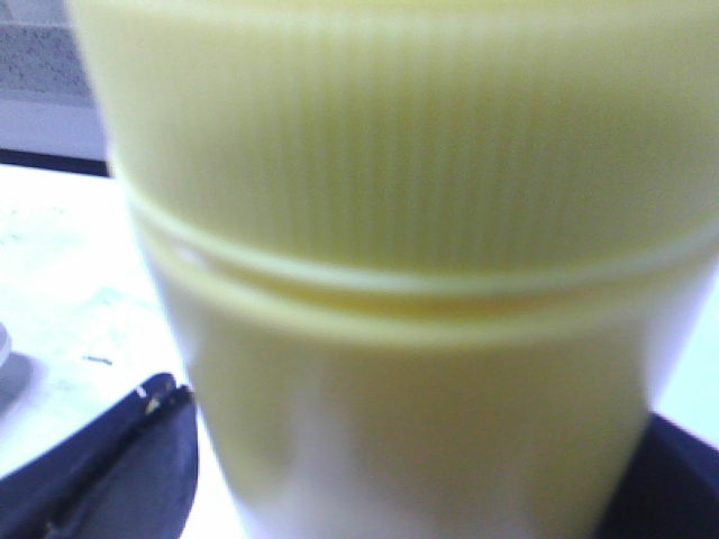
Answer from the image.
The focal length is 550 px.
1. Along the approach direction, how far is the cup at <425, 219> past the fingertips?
about 0.9 in
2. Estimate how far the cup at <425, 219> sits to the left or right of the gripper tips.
right by 0.5 in
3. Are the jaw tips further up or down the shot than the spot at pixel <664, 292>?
down
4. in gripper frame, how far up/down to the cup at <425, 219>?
up by 1.4 in
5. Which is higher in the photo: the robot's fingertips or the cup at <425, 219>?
the cup at <425, 219>
